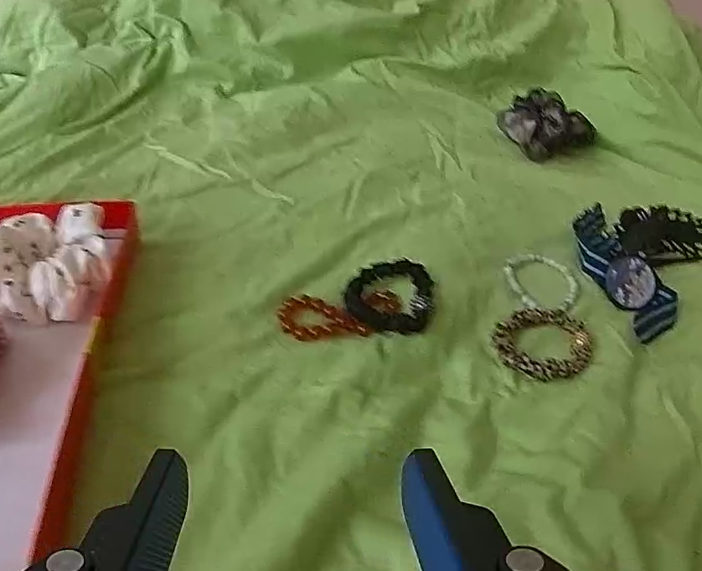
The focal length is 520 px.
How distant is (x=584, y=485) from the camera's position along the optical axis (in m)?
0.20

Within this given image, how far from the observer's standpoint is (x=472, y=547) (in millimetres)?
77

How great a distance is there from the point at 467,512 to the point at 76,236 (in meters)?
0.26

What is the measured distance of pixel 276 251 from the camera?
0.33 metres

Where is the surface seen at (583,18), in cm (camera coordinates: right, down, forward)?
(31.1, -35.2, 56.2)

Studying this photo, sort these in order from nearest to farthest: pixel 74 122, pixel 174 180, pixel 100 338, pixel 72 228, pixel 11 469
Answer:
pixel 11 469 < pixel 100 338 < pixel 72 228 < pixel 174 180 < pixel 74 122

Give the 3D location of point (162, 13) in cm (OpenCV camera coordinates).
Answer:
(-21.1, -32.6, 51.9)

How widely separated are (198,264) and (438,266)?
0.499 ft

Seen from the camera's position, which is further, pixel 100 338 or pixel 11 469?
pixel 100 338

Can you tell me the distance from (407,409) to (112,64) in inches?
19.91

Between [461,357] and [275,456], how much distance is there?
4.55 inches

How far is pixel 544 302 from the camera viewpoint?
1.036 feet

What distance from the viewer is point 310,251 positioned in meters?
0.33

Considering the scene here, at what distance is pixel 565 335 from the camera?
292mm

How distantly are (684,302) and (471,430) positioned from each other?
0.721 ft

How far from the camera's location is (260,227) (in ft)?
1.15

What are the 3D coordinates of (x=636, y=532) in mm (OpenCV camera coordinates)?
(129, 104, 182)

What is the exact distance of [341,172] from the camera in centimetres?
41.5

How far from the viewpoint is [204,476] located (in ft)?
0.66

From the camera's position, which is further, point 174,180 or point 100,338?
point 174,180

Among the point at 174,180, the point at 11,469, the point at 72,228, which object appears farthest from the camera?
the point at 174,180

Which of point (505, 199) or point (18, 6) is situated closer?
point (505, 199)

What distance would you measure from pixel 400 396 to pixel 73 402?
0.15 m
